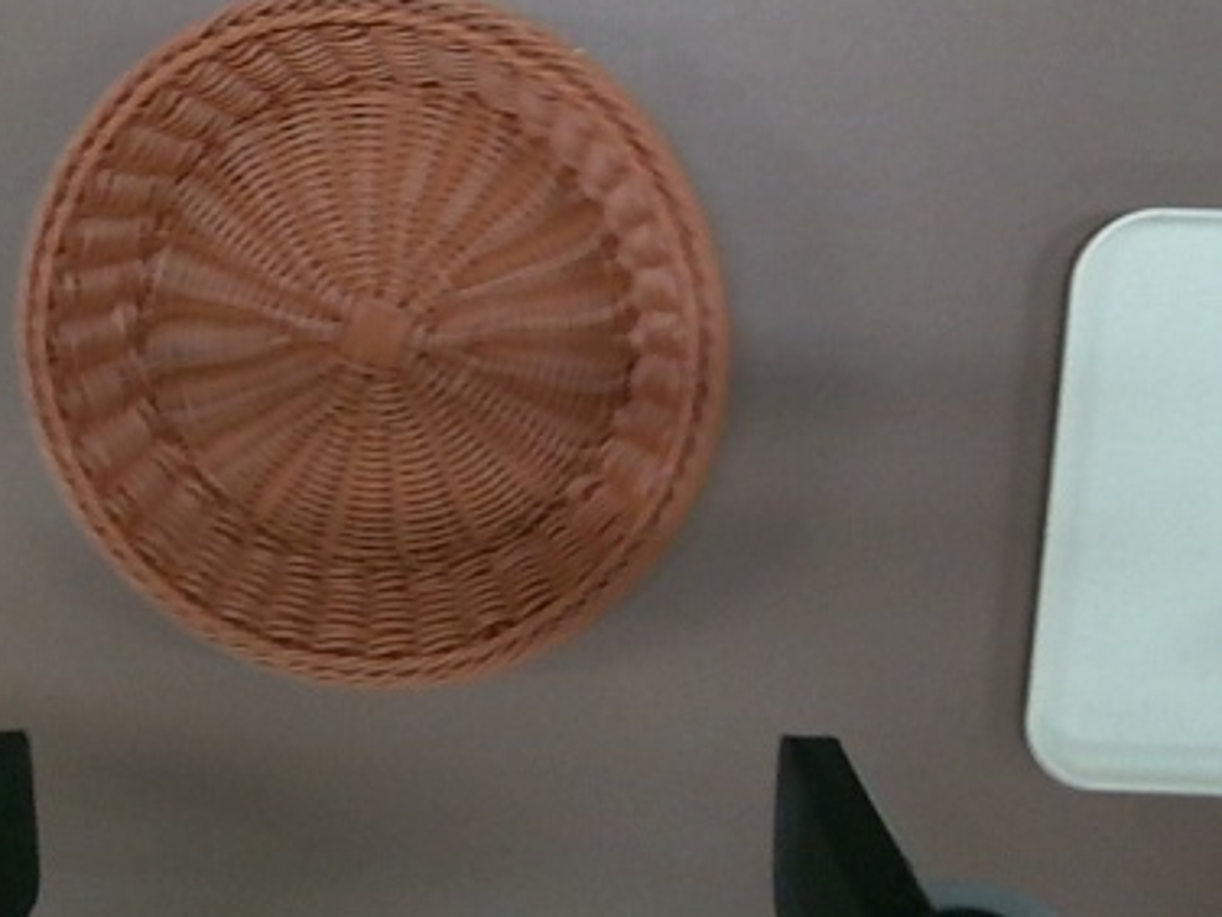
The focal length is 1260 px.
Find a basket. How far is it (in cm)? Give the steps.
Pixel: (375, 297)
Endpoints: (24, 334), (726, 334)
Apparent span = 726 - 24 = 702 px
True span: about 28.8 cm
Depth = focal length * true span / apparent span = 1260 * 28.8 / 702 = 51.7 cm
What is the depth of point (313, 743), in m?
0.605
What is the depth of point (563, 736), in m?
0.595
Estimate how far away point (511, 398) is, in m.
0.554
